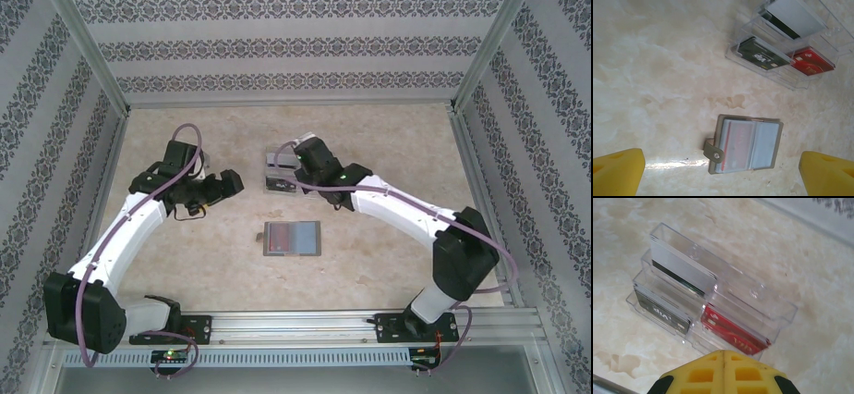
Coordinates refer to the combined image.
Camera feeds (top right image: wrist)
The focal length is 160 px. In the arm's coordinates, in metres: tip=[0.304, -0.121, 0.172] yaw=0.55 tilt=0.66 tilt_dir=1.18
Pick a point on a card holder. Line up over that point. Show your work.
Card holder: pixel (745, 145)
Going straight down, the gripper lands at: (663, 114)
Gap right in the image ≈ 0.145 m
Gap up in the image ≈ -0.069 m
Image right, in the arm's axes = (cos(yaw), sin(yaw)) = (cos(0.55), sin(0.55)) = (0.853, 0.523)
Image up, in the arm's axes = (-sin(yaw), cos(yaw)) = (-0.523, 0.853)
Move = gap right × image right + gap up × image up = 0.145 × (0.853, 0.523) + (-0.069) × (-0.523, 0.853) = (0.160, 0.017) m
New position = tip + move = (0.304, -0.121) + (0.160, 0.017) = (0.464, -0.104) m
Length of the move = √(0.160² + 0.017²) = 0.161 m
Lined up before the move (within 0.02 m)? 0.161 ≥ 0.02, so no
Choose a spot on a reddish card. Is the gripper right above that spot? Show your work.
Reddish card: pixel (733, 143)
Going straight down, the gripper lands at: (663, 114)
Gap right in the image ≈ 0.118 m
Gap up in the image ≈ -0.060 m
Image right, in the arm's axes = (cos(yaw), sin(yaw)) = (cos(0.55), sin(0.55)) = (0.853, 0.523)
Image up, in the arm's axes = (-sin(yaw), cos(yaw)) = (-0.523, 0.853)
Move = gap right × image right + gap up × image up = 0.118 × (0.853, 0.523) + (-0.060) × (-0.523, 0.853) = (0.132, 0.011) m
New position = tip + move = (0.304, -0.121) + (0.132, 0.011) = (0.436, -0.110) m
Length of the move = √(0.132² + 0.011²) = 0.132 m
Lined up (within 0.02 m)? 0.132 ≥ 0.02, so no
